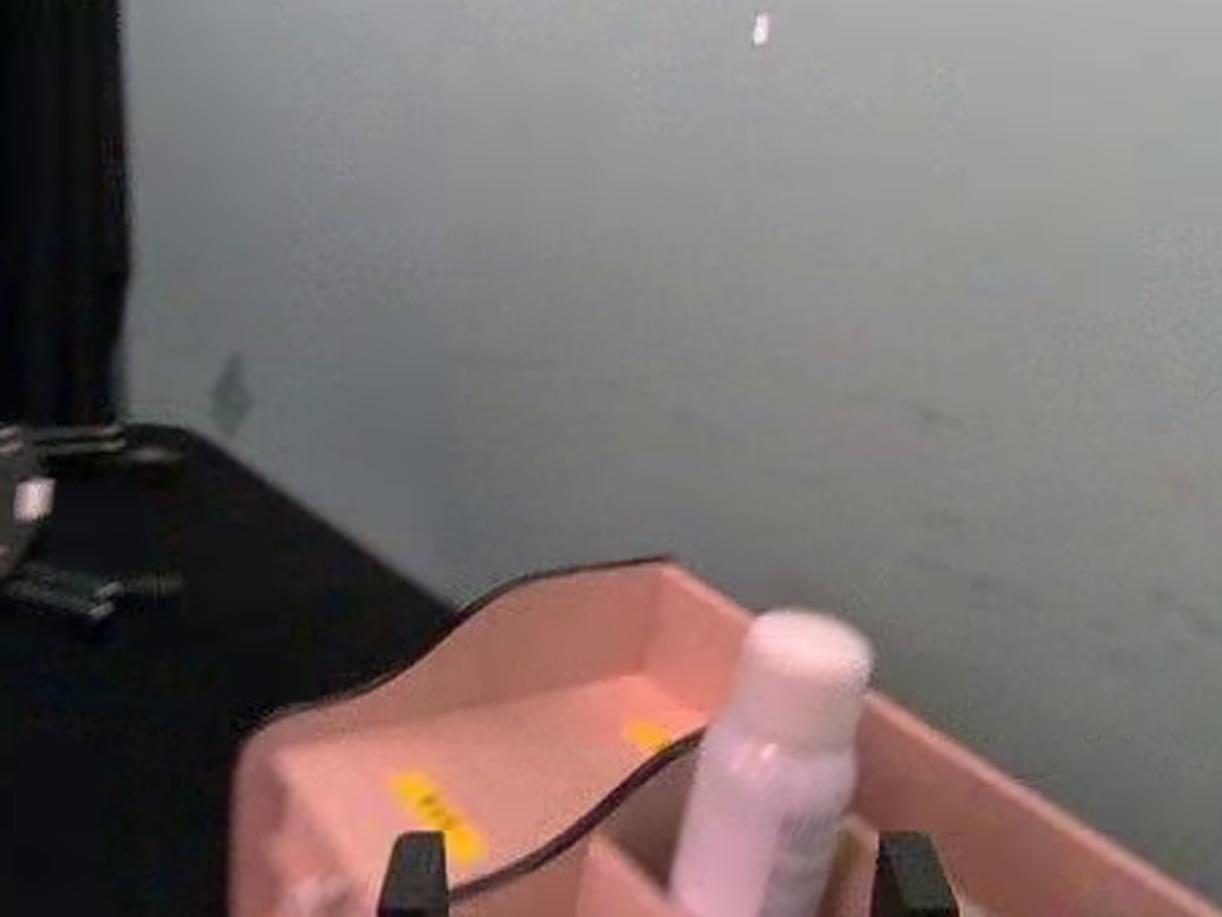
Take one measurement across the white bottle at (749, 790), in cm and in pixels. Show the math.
True size ≈ 4.1 cm
Endpoints: (697, 775), (842, 817)
Apparent size = √((842 − 697)² + (817 − 775)²) = 151 px
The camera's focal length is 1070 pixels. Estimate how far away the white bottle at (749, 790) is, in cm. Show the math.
Depth = focal length × true size / apparent size = 1070 × 4.1 / 151 = 29.1 cm
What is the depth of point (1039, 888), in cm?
33.3
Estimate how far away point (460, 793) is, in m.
0.376
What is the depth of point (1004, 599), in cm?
43.4
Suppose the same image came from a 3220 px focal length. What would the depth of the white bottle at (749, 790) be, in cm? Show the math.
Depth = focal length × true size / apparent size = 3220 × 4.1 / 151 = 87.4 cm
